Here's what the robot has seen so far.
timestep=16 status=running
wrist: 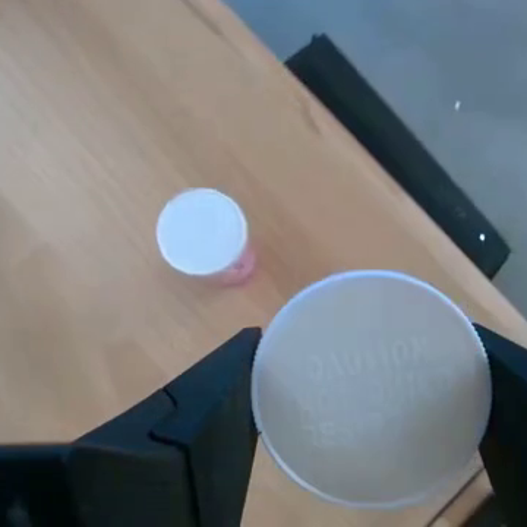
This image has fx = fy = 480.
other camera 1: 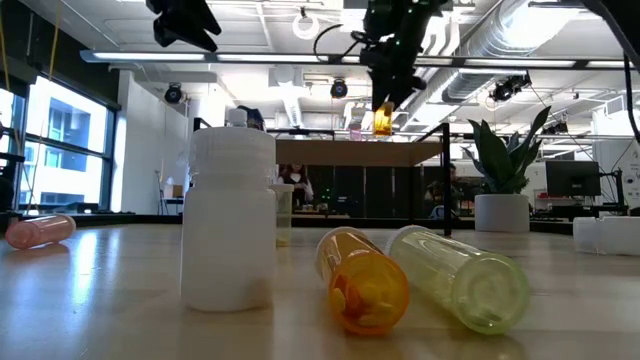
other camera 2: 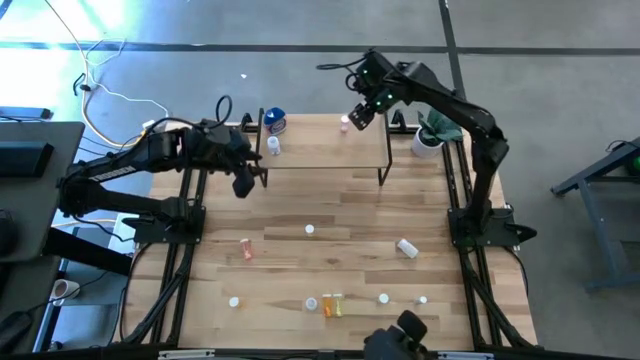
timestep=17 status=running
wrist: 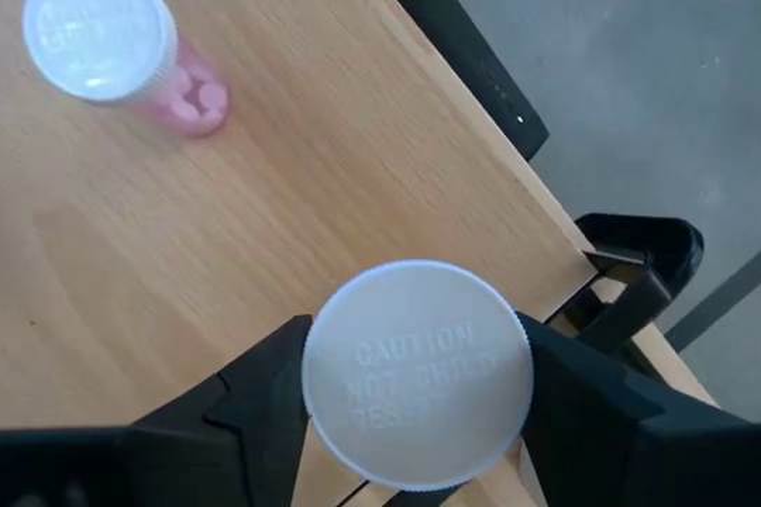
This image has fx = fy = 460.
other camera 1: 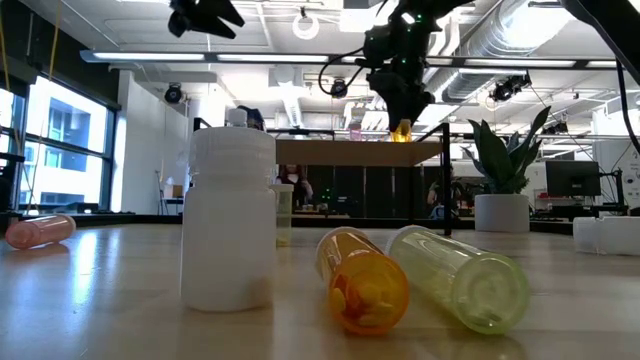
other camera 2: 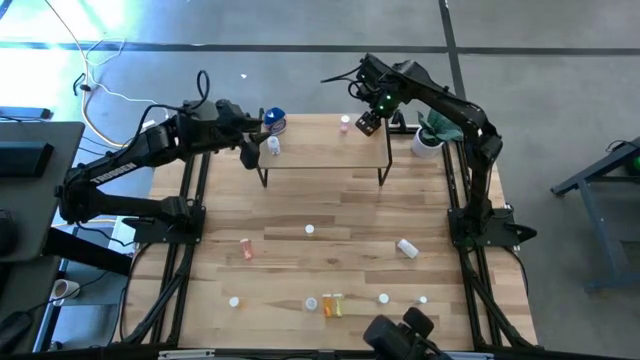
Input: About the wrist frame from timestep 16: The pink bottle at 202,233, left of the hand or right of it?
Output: left
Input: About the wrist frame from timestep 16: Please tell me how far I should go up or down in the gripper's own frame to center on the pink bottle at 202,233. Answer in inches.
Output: up by 0.6
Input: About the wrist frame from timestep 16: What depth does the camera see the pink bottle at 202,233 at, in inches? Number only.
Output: 5.5
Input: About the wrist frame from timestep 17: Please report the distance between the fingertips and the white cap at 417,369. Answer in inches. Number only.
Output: 0.8
